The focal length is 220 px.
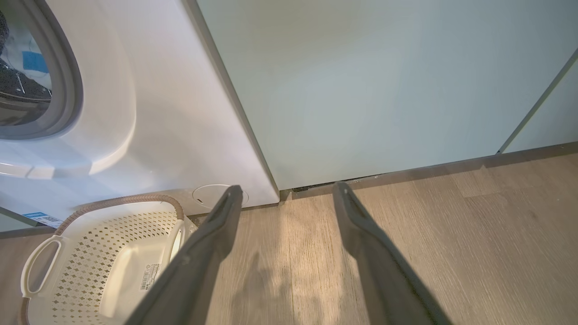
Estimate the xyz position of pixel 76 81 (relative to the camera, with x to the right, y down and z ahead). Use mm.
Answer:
(-253, -97, 246)

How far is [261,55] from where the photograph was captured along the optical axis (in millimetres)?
219

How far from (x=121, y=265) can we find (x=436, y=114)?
704 millimetres

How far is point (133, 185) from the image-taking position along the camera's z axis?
1.273ft

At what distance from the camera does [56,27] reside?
0.199 metres

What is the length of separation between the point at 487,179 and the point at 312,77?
47.5cm

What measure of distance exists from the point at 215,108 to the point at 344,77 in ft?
0.515

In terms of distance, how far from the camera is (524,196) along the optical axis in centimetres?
42.6

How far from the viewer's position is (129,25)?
0.615 ft

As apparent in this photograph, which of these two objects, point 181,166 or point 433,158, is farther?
point 433,158

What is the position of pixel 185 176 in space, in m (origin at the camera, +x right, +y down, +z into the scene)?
(-0.180, 0.023, 0.376)

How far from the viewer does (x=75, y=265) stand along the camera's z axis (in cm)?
42.4

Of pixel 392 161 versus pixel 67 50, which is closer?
pixel 67 50

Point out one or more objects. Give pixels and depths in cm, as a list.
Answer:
- basket (97, 257): 46.6 cm
- white washing machine (149, 113): 26.5 cm

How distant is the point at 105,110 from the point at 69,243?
0.341 metres

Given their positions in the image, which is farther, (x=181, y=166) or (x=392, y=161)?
(x=392, y=161)

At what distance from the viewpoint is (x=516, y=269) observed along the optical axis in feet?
1.177

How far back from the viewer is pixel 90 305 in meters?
0.432
